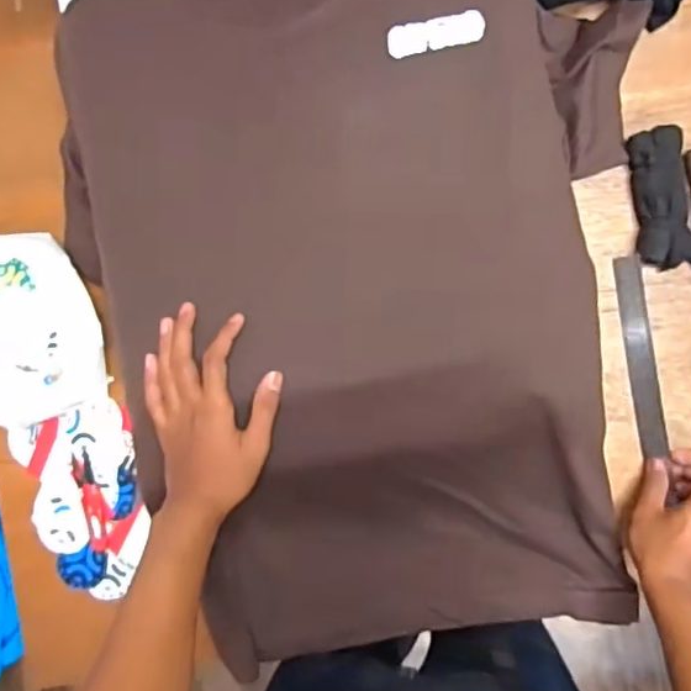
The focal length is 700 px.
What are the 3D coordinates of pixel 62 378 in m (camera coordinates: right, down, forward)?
(-0.302, 0.035, 0.735)

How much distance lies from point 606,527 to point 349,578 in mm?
253

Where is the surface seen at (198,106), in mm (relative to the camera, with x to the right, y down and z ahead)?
(-135, -217, 650)

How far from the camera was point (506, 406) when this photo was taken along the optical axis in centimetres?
66.2

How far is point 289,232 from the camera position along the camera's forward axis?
2.180ft

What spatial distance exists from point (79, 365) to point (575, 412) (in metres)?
0.497

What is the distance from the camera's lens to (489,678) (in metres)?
0.594

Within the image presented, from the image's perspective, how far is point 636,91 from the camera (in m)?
0.710

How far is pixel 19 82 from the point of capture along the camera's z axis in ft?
2.510

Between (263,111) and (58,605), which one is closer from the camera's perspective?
(263,111)

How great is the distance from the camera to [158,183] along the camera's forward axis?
2.161 ft

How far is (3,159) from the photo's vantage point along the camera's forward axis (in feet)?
2.470

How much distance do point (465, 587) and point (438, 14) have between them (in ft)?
1.740

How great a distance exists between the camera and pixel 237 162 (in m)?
0.659

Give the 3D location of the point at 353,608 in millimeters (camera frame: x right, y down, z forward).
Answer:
(8, 271, 710)

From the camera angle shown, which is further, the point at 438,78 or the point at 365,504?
the point at 365,504

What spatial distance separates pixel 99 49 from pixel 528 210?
0.411 m

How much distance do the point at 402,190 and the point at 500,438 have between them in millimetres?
248

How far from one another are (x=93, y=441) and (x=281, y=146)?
358mm

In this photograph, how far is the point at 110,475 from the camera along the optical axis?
2.387ft
